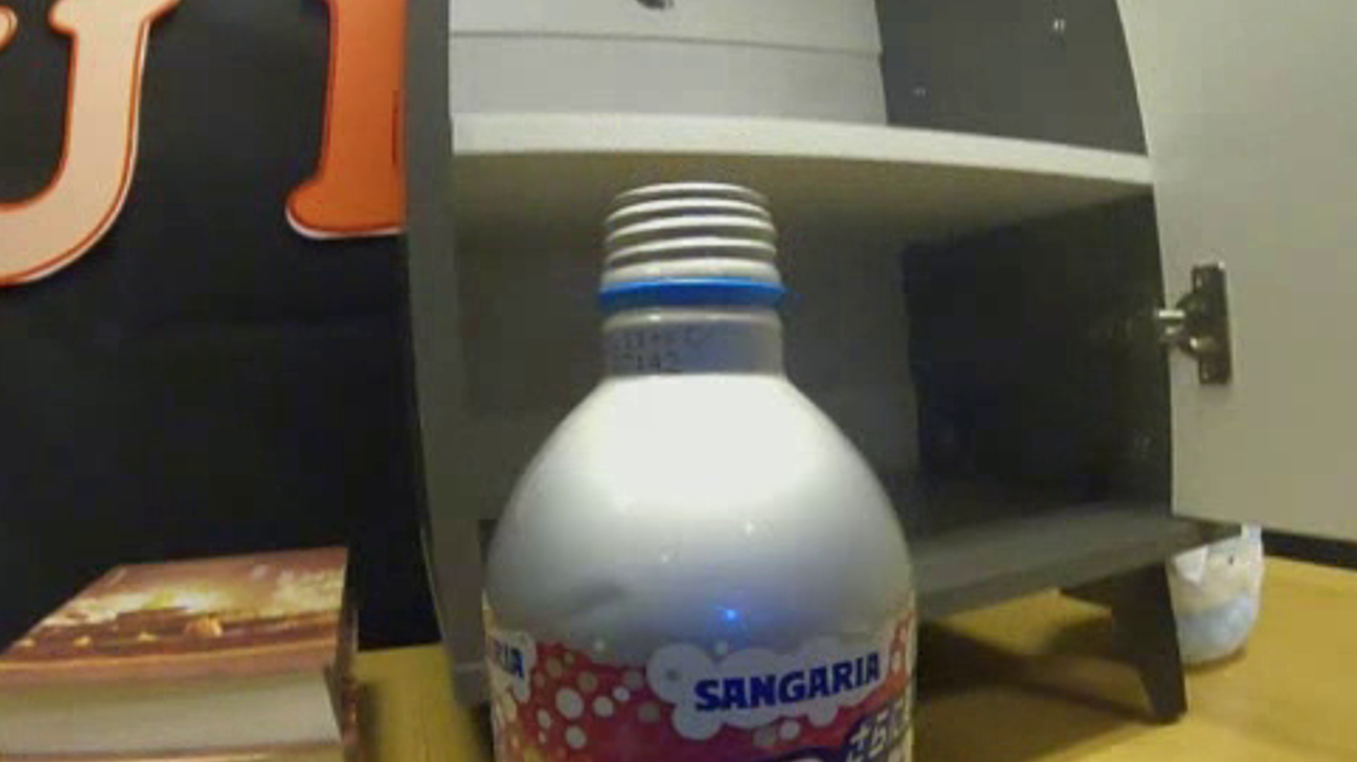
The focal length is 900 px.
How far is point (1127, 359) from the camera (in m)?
0.435
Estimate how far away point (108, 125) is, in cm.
60.7
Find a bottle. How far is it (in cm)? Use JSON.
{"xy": [698, 599], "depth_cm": 9.6}
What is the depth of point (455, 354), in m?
0.290
